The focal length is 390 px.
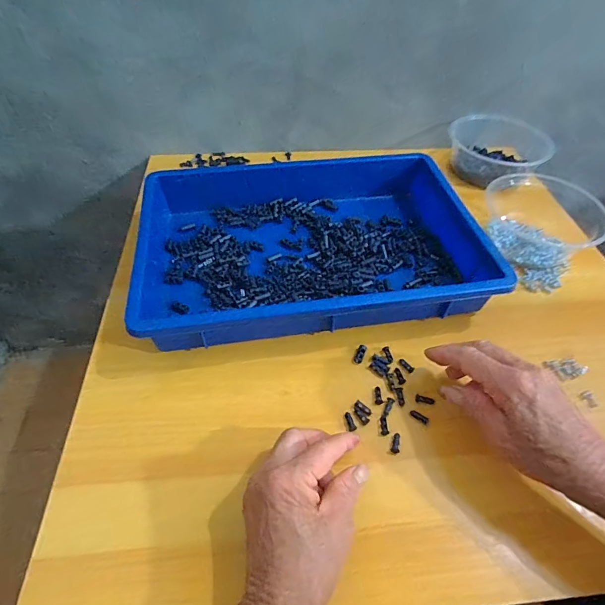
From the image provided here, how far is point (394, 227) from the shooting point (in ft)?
1.649

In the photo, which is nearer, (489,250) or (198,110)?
(489,250)

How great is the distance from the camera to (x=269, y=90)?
1.849 feet

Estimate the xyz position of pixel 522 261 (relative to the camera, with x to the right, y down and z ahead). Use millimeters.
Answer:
(264, -49, 468)

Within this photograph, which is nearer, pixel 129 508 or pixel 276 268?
pixel 129 508

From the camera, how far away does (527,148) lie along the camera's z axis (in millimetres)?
617

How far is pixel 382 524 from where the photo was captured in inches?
11.94

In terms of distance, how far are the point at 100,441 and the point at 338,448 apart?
0.197 metres

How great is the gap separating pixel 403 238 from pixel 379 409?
0.231 metres

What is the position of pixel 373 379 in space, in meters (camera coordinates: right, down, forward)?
(0.067, 0.073, 0.370)

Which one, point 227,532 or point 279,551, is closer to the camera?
point 279,551

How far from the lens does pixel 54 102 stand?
21.53 inches

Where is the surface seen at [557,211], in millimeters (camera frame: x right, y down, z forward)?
(360, -128, 551)

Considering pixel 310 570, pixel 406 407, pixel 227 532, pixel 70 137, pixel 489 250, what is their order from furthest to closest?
pixel 70 137, pixel 489 250, pixel 406 407, pixel 227 532, pixel 310 570

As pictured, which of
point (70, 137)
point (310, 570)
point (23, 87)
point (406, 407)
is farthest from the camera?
point (70, 137)

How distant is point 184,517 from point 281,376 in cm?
14.1

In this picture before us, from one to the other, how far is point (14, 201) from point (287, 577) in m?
0.719

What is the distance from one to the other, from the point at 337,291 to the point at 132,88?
412 mm

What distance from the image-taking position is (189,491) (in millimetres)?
307

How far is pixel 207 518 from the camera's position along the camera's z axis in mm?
295

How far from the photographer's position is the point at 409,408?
0.355 m

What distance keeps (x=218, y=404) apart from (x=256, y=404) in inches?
1.35

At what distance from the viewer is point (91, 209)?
674 millimetres
